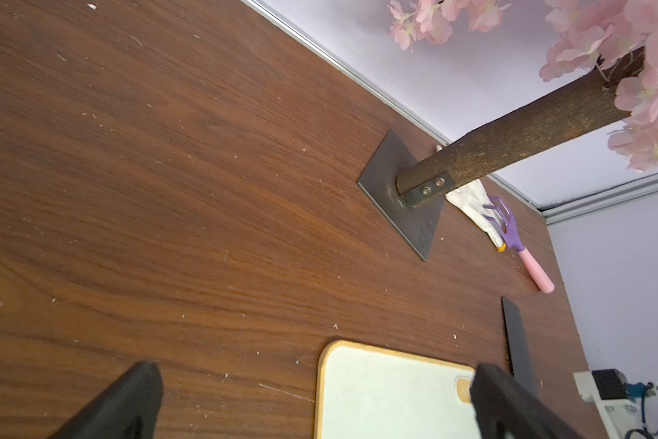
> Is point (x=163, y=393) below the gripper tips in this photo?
yes
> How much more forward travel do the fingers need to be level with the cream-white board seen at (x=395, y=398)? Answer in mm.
130
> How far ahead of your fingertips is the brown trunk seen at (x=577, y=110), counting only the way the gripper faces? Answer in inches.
8.9
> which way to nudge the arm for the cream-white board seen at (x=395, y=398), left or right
right
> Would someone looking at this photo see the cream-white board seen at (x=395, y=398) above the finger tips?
no
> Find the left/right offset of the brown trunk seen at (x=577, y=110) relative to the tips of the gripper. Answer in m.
right 0.240
